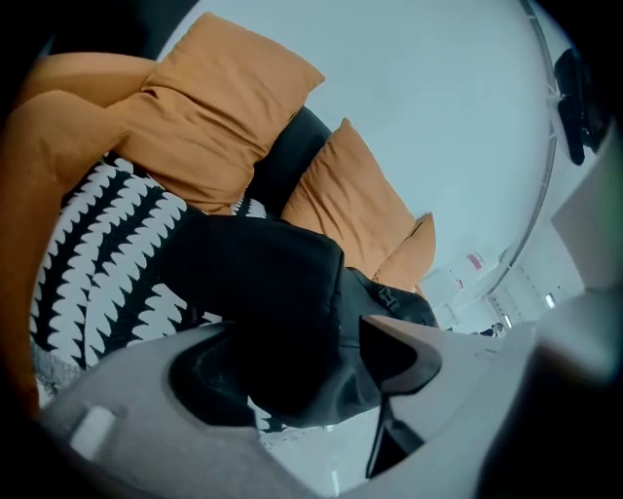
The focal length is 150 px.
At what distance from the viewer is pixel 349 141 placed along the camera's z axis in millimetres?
325

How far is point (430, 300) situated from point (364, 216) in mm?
1287

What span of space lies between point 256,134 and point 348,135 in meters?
0.227

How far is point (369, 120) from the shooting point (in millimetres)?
401

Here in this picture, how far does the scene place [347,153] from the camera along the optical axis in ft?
1.093

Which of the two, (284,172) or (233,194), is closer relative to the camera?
(233,194)

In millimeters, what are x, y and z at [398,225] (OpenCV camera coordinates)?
(333, -82, 507)

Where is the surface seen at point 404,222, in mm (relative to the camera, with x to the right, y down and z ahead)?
(370, -97, 522)

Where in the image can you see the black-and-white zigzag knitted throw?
(98, 254)

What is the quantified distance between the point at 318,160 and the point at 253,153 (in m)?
0.162

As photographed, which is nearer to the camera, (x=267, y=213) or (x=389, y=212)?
(x=267, y=213)

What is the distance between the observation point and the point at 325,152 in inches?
13.35

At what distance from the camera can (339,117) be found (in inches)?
15.51

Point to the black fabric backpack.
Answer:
[262,291]

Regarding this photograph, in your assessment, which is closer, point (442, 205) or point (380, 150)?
point (380, 150)

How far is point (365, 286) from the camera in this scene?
0.344m

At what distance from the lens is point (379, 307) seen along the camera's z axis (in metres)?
0.300

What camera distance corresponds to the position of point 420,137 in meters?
0.436

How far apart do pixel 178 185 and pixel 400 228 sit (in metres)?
0.662
